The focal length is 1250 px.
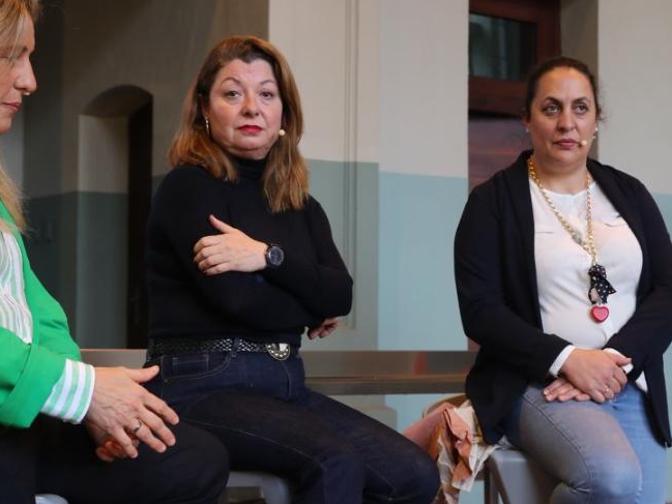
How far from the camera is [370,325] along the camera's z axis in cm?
544

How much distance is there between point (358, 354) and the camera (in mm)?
3576

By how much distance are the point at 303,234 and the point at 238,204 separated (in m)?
0.16

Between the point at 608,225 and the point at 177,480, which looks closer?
the point at 177,480

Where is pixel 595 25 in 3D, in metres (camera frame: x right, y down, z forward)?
(1.35, -1.18, 6.43)

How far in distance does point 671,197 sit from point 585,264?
420 centimetres

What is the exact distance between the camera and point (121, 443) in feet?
6.48

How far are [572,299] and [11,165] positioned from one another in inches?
234

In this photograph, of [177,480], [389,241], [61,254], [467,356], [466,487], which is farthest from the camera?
[61,254]

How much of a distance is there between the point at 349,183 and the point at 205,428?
10.6 ft

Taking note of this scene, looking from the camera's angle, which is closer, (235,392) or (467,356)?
(235,392)

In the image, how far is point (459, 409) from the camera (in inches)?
103

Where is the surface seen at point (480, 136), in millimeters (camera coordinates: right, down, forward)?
(746, -597, 6397)

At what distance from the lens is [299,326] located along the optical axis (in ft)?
8.28

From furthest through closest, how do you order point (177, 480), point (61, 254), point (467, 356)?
1. point (61, 254)
2. point (467, 356)
3. point (177, 480)

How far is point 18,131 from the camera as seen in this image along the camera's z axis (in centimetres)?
793

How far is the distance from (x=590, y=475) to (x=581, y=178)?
2.40ft

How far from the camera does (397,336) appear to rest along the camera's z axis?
223 inches

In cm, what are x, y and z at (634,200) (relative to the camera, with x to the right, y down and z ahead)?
(66, -11, 273)

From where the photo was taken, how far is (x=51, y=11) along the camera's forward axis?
7694mm

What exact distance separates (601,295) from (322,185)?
290cm

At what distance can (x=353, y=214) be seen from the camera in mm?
5441
